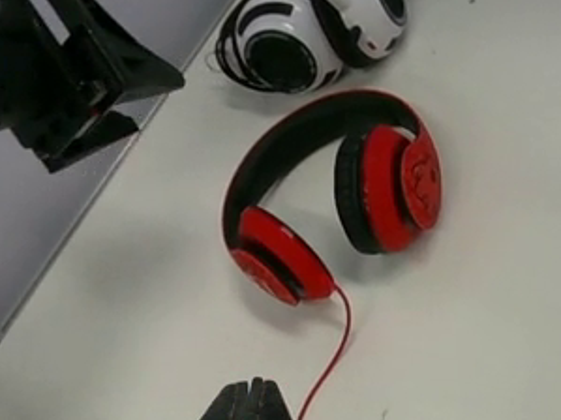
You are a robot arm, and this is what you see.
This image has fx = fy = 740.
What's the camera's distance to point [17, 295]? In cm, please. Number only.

83.1

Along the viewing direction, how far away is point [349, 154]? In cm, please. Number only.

49.7

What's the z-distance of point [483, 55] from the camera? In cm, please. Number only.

60.5

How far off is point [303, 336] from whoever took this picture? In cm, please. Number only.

54.2

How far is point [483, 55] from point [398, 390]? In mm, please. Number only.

285

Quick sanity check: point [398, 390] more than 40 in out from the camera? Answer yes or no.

no

